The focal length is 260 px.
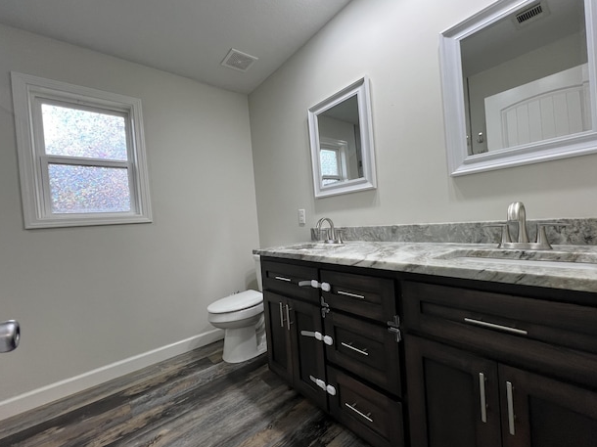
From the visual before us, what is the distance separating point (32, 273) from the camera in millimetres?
1684

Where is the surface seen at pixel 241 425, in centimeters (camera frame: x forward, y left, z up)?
(134, 30, -106)

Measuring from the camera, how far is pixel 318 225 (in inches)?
77.2

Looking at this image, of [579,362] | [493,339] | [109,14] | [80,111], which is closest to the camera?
[579,362]

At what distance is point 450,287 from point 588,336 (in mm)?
294

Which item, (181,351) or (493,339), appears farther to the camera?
(181,351)

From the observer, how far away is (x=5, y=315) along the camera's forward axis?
1608mm

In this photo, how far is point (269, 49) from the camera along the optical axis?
2063 millimetres

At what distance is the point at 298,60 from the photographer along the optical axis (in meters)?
2.11

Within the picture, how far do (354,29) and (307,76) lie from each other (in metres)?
0.48

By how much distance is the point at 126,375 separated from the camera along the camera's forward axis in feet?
6.41

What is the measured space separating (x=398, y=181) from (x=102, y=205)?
2159 millimetres

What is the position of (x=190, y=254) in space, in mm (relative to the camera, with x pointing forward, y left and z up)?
(2323, 973, -284)

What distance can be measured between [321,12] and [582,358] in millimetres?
2147

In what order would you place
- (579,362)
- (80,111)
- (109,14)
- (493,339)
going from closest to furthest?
(579,362)
(493,339)
(109,14)
(80,111)

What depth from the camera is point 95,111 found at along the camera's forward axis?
79.0 inches

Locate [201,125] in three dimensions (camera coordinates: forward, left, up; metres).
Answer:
(2.41, 0.91, 0.91)

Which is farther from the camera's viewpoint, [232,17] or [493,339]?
[232,17]

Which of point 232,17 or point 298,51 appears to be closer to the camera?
point 232,17

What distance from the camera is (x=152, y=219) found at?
6.98 ft

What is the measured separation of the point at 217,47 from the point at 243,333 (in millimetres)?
2216

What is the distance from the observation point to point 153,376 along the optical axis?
1.90 meters

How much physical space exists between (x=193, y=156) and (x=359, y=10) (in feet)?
5.57
